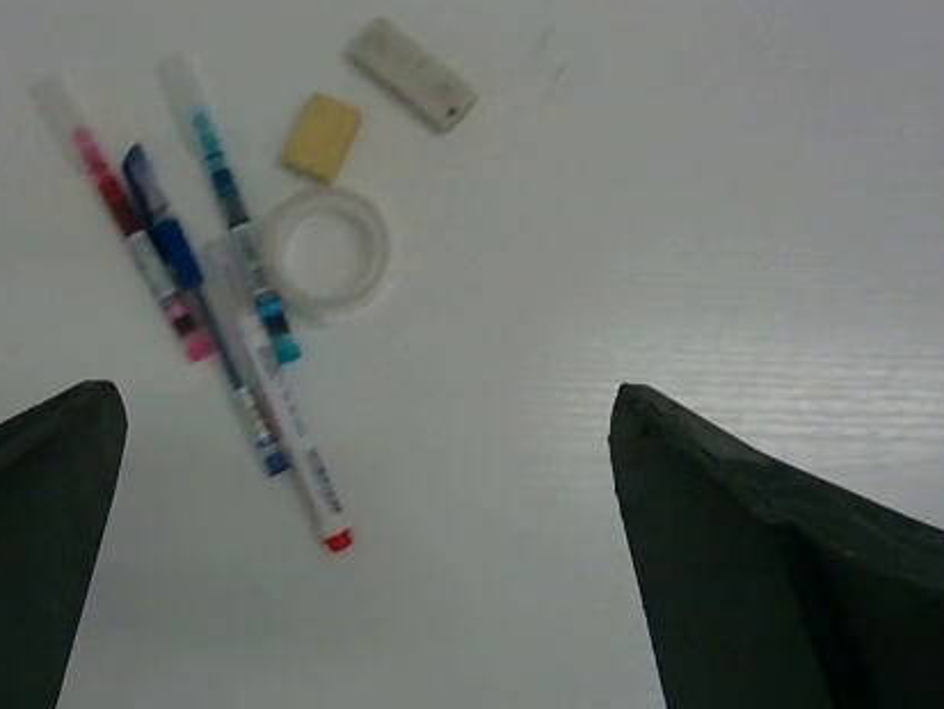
Input: If the arm slides the white pen located at (x=312, y=486) to the right in the image, does that move it away from or toward the pink-red pen located at (x=94, y=154)?
Output: away from
Input: If the teal-marked pen located at (x=220, y=188) were nudged slightly to the right from the camera's view, would the teal-marked pen located at (x=220, y=188) and the grey-white bar located at (x=408, y=74) end up closer together or further apart?
Output: closer together
Input: To shrink the gap between the pink-red pen located at (x=94, y=154) and the grey-white bar located at (x=408, y=74), which way in the picture should the pink-red pen located at (x=94, y=154) be slid, right or left?
Output: right
